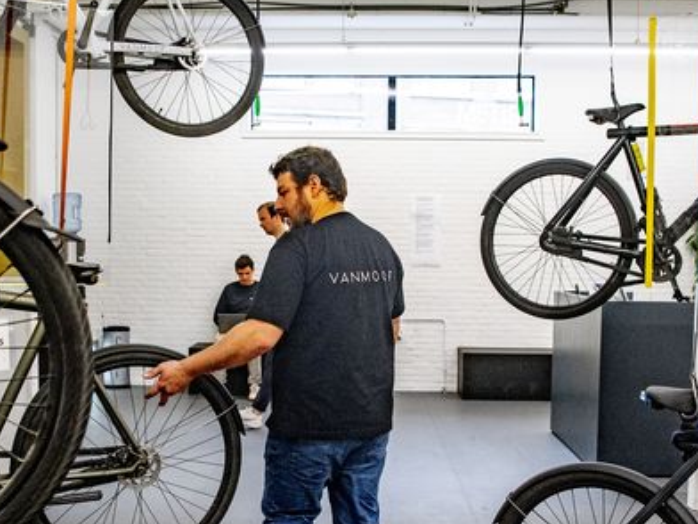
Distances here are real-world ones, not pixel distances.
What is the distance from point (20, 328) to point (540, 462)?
3.34 m

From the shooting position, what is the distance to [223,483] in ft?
9.21

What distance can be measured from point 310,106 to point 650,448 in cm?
515

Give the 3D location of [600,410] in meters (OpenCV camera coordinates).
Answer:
(1.52, 0.90, 5.70)

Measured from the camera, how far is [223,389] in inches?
113

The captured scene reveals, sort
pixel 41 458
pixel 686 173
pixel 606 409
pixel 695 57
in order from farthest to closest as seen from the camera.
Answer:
pixel 686 173 > pixel 695 57 > pixel 606 409 > pixel 41 458

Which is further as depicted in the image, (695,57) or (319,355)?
(695,57)

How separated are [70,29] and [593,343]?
461 centimetres

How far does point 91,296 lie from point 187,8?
5283mm

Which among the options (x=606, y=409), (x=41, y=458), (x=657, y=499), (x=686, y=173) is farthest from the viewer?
(x=686, y=173)

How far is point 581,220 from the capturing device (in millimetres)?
4420

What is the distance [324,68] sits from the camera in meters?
9.40

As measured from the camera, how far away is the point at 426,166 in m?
9.37

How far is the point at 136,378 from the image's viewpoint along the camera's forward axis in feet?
11.4

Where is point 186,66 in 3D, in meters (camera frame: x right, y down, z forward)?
(-0.70, -0.83, 4.04)

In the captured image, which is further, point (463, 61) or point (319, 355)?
point (463, 61)

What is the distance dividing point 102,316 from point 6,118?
5.68 meters

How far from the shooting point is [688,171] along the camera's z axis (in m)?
9.11

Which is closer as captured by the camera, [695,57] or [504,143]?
[695,57]

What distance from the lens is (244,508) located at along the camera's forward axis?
15.6ft

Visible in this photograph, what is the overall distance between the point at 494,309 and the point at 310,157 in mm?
6759

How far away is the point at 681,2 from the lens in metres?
8.86

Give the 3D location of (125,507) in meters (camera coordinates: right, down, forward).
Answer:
(-1.13, 1.24, 4.65)
